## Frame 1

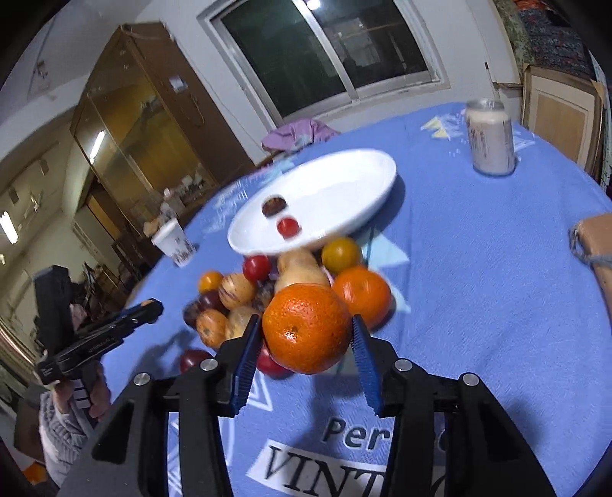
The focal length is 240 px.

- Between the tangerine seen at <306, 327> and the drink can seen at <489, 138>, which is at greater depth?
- The drink can
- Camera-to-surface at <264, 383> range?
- 176mm
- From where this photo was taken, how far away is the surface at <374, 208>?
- 231mm
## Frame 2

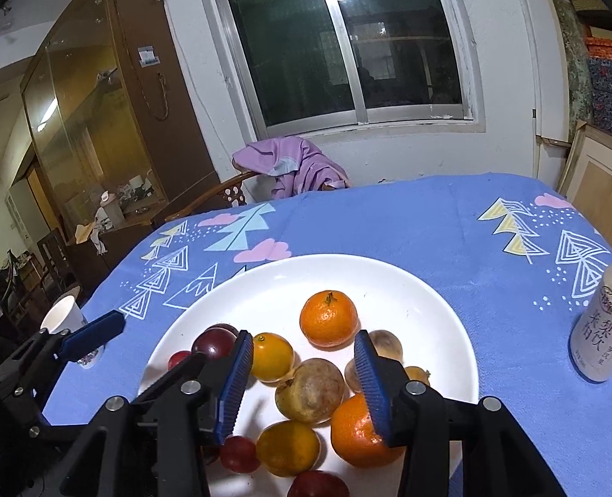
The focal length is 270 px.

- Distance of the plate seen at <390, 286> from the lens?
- 225mm
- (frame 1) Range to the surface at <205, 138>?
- 1150mm
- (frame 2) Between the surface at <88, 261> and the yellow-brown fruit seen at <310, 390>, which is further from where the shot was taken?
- The surface at <88, 261>
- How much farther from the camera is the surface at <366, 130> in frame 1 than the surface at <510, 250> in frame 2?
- 268mm
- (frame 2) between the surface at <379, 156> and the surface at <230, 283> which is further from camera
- The surface at <379, 156>
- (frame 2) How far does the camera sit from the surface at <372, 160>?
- 1170mm
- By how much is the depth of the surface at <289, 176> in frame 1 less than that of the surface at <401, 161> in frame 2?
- 717mm
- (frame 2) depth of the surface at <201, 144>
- 1256mm
